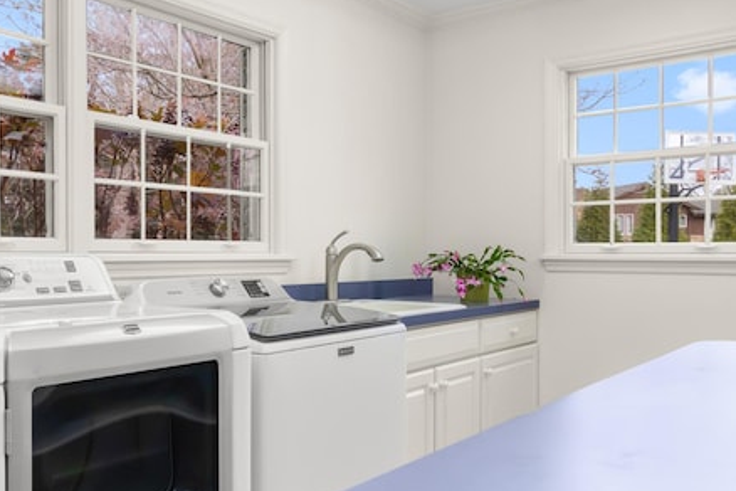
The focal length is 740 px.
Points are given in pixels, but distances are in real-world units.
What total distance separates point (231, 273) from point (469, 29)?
2184mm

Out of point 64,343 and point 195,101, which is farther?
point 195,101

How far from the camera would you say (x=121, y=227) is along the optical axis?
9.33ft

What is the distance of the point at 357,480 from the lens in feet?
8.16

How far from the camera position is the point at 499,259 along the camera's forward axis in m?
3.97

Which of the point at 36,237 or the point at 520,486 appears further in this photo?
the point at 36,237

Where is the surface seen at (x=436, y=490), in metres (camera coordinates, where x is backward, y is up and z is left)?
(-0.63, -0.21, -0.06)

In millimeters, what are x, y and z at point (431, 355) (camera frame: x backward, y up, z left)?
(-3165, -469, -266)

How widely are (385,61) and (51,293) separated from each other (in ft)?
8.50

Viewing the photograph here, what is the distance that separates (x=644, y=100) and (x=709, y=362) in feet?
9.26

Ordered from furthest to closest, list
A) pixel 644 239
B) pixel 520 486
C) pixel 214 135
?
pixel 644 239
pixel 214 135
pixel 520 486

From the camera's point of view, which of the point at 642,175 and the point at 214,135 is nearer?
the point at 214,135

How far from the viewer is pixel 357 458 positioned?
2478mm

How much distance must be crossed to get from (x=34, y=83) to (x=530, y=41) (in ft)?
8.75

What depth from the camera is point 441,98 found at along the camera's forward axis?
4511 mm

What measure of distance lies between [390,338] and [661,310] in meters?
1.74

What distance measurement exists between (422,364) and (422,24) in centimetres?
227

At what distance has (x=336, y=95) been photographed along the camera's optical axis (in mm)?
3837

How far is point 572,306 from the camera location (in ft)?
13.2

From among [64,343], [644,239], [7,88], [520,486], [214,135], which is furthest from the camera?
[644,239]

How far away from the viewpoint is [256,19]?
11.0 feet

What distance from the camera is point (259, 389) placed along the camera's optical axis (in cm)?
212

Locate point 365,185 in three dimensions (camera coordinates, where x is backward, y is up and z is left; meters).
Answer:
(-4.02, 0.32, 0.02)
